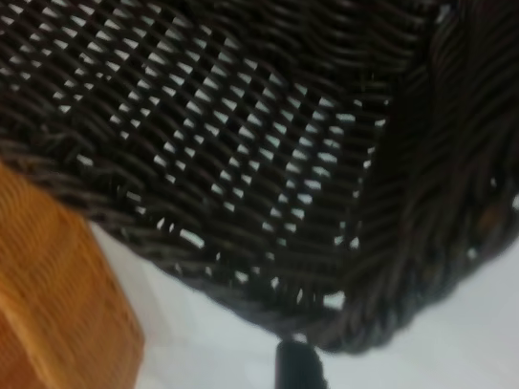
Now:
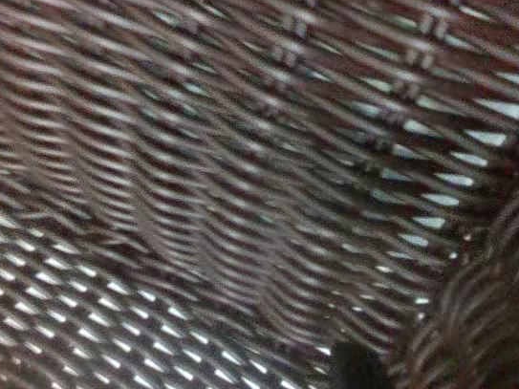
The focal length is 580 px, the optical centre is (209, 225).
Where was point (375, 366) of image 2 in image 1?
on the gripper
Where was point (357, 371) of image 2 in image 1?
on the gripper
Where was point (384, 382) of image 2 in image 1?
on the gripper
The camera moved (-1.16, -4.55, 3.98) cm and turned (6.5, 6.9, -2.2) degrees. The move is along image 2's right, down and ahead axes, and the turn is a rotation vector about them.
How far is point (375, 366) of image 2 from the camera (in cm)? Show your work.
In image 1: it moves with the camera, so can't triangulate
Depth: about 11.1 cm
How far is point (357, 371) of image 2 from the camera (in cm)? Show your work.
In image 1: it moves with the camera, so can't triangulate
Depth: about 11.0 cm
